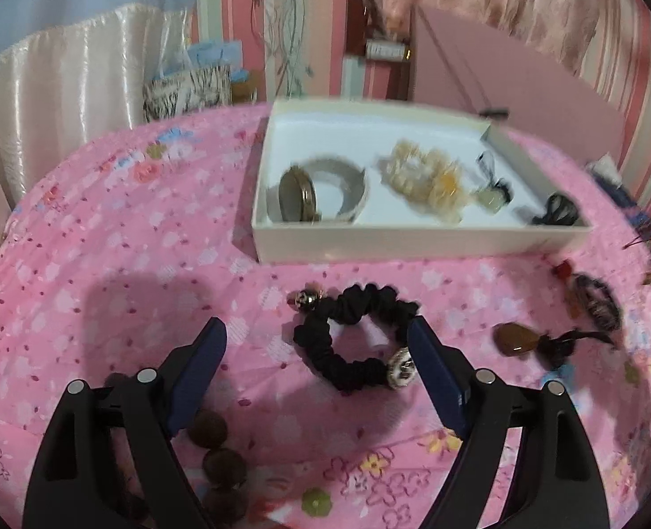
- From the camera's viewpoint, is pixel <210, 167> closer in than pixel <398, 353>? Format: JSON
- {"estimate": false}
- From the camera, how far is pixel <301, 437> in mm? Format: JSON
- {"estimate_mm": 109}
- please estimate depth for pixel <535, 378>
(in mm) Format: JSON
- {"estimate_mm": 125}
